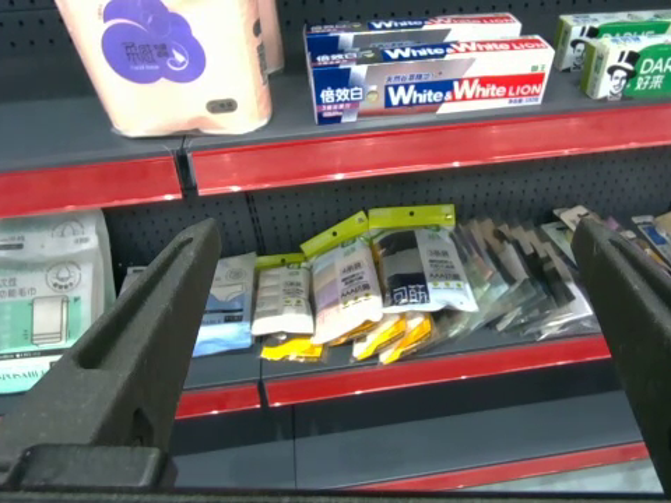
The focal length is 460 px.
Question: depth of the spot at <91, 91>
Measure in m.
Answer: 0.529

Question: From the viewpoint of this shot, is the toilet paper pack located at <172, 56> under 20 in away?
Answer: Yes.

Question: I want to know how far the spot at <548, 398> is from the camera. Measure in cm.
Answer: 99.1

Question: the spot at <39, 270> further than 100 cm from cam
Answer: No.

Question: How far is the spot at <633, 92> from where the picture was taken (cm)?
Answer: 43.0

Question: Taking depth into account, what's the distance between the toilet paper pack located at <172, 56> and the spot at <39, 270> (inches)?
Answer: 20.4

